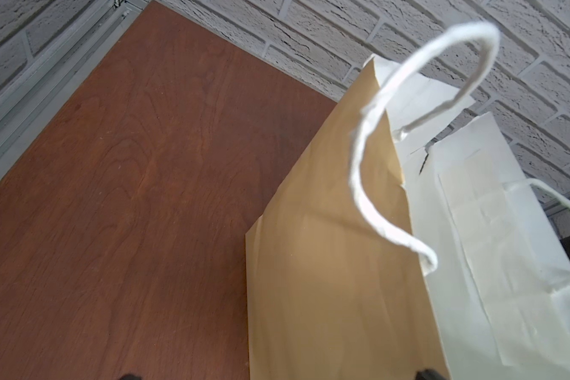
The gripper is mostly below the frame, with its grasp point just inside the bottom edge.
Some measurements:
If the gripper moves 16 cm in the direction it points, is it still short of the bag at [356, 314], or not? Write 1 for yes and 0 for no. 0
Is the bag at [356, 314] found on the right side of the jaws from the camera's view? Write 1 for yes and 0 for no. 1
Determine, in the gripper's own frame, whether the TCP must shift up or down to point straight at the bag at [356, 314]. down
